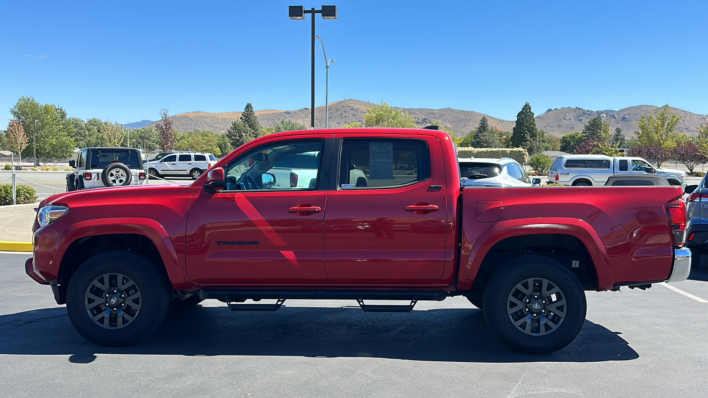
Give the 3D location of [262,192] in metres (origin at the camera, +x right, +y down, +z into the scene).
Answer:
(-0.81, -0.06, 4.95)

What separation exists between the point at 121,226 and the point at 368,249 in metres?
2.16

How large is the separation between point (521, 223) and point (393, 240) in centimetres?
108

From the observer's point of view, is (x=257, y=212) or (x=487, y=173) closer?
(x=257, y=212)

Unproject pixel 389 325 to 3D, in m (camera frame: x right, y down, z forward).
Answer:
(0.37, 1.33, 5.89)

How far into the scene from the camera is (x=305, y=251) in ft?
15.8

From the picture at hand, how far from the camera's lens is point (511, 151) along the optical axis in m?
71.2

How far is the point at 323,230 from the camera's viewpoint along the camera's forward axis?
15.7 ft

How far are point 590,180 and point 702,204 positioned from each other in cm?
1933

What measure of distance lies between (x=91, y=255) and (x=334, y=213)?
7.92 ft

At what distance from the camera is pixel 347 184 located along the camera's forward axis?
4.94 metres

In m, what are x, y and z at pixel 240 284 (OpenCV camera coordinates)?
(-1.01, 0.76, 4.99)

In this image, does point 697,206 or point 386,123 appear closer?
point 697,206

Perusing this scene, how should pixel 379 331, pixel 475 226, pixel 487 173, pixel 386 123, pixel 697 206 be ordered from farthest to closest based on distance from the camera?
pixel 386 123
pixel 487 173
pixel 697 206
pixel 379 331
pixel 475 226

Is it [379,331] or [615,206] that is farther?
[379,331]

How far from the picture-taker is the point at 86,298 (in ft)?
16.3

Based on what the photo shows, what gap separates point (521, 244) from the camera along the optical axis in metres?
4.95

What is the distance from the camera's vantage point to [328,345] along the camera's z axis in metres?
5.14

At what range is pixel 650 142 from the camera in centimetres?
7094

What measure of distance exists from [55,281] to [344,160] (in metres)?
2.84

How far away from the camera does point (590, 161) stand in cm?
2712

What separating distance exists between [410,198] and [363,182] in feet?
1.48

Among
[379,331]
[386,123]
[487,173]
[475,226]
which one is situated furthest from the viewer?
[386,123]
